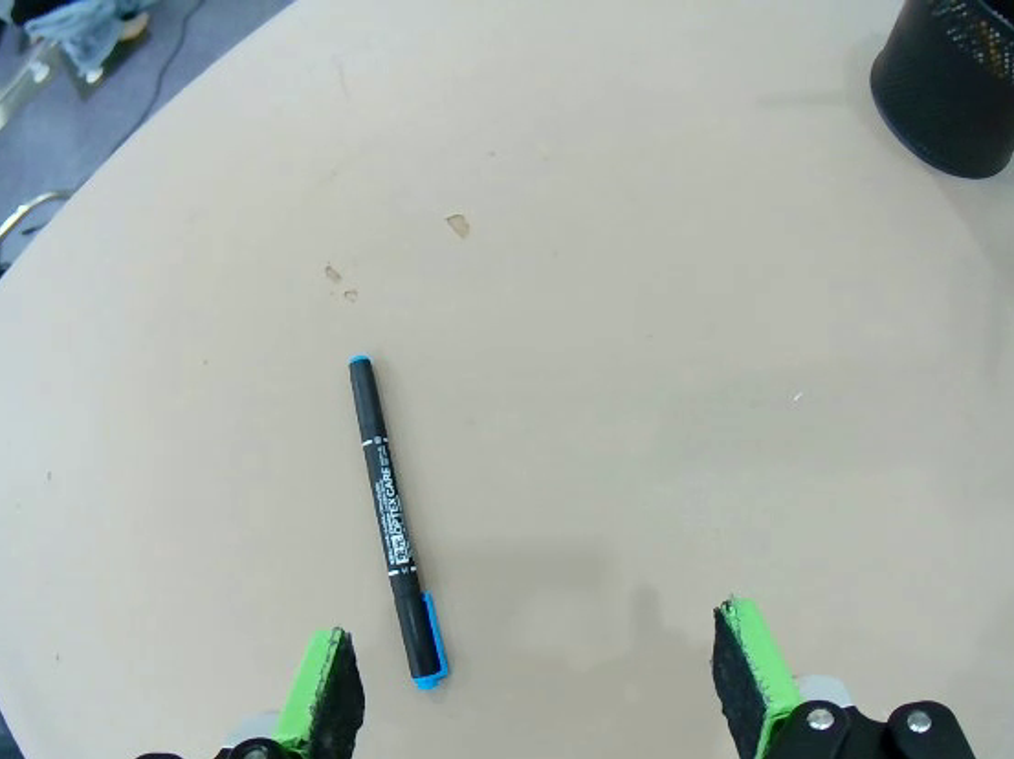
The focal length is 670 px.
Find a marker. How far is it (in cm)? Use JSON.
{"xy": [415, 604], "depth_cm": 24.4}
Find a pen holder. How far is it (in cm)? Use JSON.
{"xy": [969, 72], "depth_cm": 17.1}
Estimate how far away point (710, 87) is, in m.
0.25
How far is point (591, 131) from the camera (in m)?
0.26
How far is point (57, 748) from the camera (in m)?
0.28
